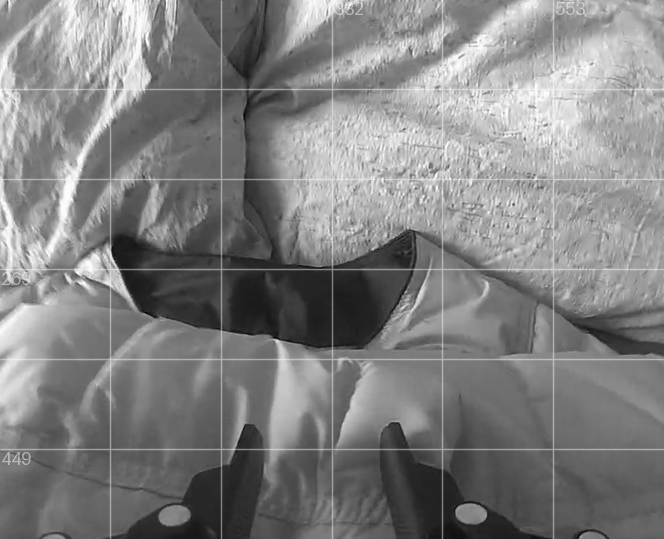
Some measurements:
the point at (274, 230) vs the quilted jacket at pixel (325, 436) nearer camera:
the quilted jacket at pixel (325, 436)
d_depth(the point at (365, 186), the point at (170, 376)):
11.8 centimetres
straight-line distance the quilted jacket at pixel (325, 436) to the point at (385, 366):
3.6 centimetres
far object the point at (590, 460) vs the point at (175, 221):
the point at (175, 221)
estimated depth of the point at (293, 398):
13.7 centimetres
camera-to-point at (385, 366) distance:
14.9 centimetres
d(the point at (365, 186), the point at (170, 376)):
16.8 centimetres
